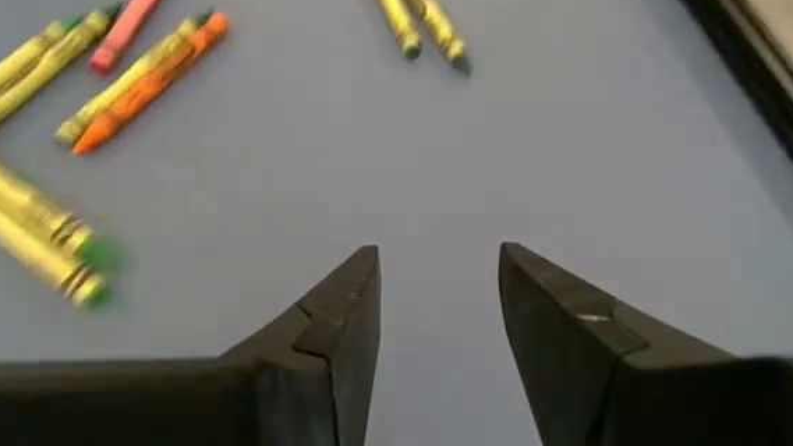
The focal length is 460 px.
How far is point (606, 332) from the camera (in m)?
0.065
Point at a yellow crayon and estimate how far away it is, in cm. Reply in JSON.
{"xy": [68, 133], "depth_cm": 18.9}
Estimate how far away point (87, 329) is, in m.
0.165
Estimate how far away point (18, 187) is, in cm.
17.7
